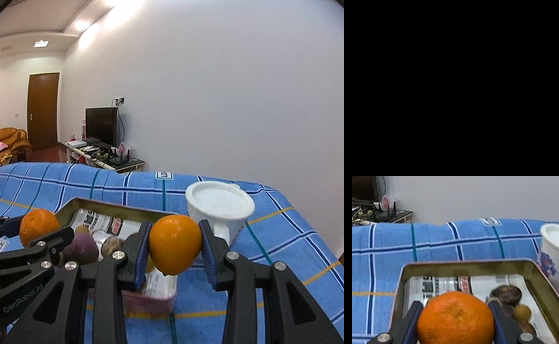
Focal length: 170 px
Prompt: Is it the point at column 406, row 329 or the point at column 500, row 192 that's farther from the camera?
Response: That would be the point at column 500, row 192.

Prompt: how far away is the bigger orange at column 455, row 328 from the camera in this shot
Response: I'd estimate 8.4 cm.

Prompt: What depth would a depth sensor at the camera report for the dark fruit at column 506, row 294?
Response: About 21.8 cm from the camera.

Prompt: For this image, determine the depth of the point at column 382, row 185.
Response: Roughly 151.0 cm from the viewpoint.

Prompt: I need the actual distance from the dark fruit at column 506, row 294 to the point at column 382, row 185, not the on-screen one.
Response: Best guess: 173.0 cm.

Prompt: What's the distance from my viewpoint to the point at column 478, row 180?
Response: About 111.8 cm.

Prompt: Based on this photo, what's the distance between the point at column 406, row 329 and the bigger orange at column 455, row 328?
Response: Close to 2.6 cm.

